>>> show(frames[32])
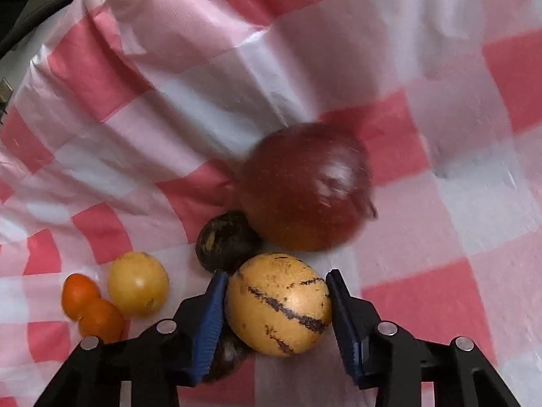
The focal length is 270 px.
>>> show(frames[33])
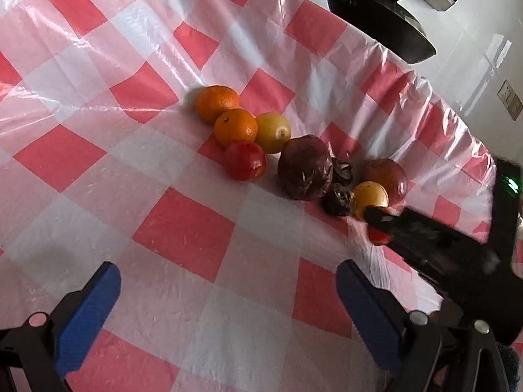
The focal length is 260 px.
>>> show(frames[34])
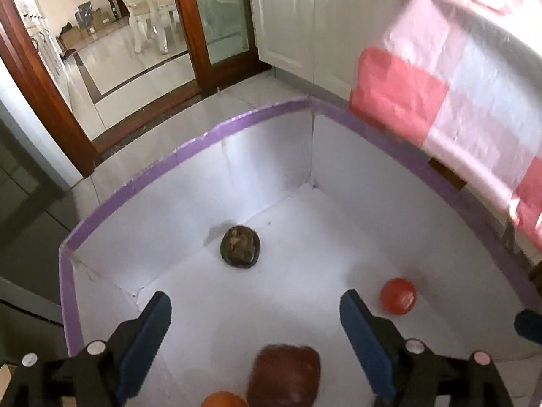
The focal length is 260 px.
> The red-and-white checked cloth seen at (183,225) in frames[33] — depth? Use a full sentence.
The depth of the red-and-white checked cloth seen at (183,225) in frames[33] is 0.174m.
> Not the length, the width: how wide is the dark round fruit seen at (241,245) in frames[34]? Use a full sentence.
From the image, the width of the dark round fruit seen at (241,245) in frames[34] is estimated at 0.038m.
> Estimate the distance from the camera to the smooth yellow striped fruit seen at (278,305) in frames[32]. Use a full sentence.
From where the picture was taken, the smooth yellow striped fruit seen at (278,305) in frames[32] is about 0.093m away.
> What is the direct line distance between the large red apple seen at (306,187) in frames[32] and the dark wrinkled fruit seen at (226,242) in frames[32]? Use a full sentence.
In the real scene, the large red apple seen at (306,187) in frames[32] and the dark wrinkled fruit seen at (226,242) in frames[32] are separated by 0.068m, point to point.
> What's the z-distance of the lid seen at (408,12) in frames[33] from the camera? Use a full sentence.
The lid seen at (408,12) in frames[33] is at a depth of 0.360m.
